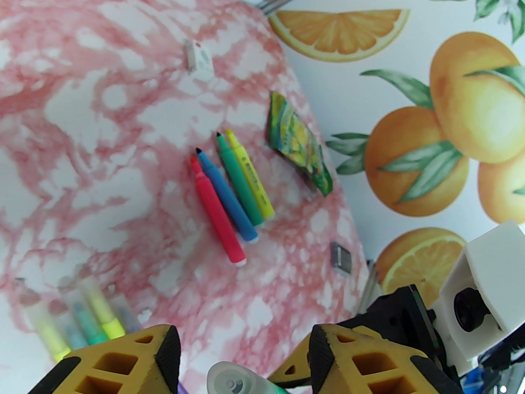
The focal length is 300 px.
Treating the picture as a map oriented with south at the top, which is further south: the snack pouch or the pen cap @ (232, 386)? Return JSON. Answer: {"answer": "the snack pouch"}
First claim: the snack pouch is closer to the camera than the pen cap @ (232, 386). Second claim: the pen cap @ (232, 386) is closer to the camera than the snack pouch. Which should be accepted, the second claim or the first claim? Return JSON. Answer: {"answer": "the second claim"}
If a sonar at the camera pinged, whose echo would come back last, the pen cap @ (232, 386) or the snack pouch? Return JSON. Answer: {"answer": "the snack pouch"}
